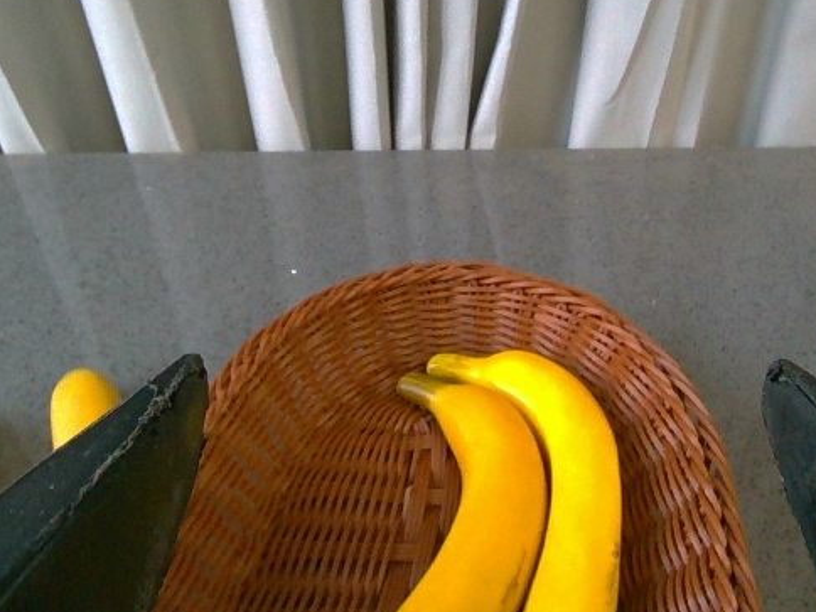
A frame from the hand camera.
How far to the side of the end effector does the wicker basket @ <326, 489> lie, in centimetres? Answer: 6.0 centimetres left
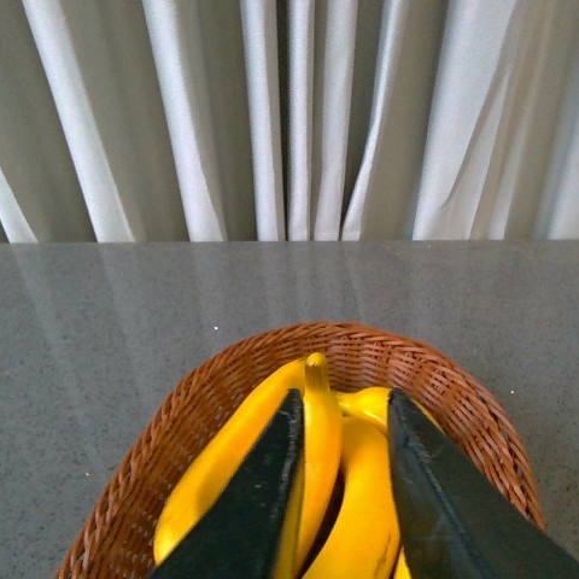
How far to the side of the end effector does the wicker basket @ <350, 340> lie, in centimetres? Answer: 2.7 centimetres right
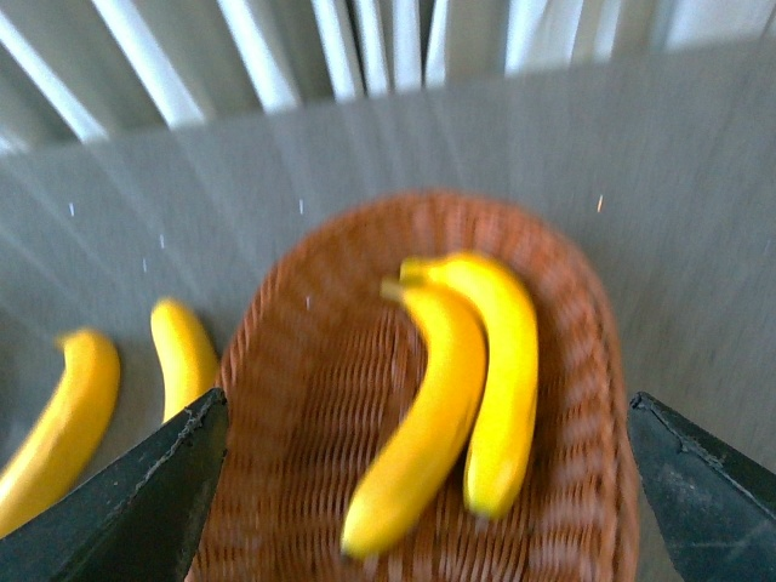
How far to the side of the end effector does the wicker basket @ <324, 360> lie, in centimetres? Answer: 5.6 centimetres left
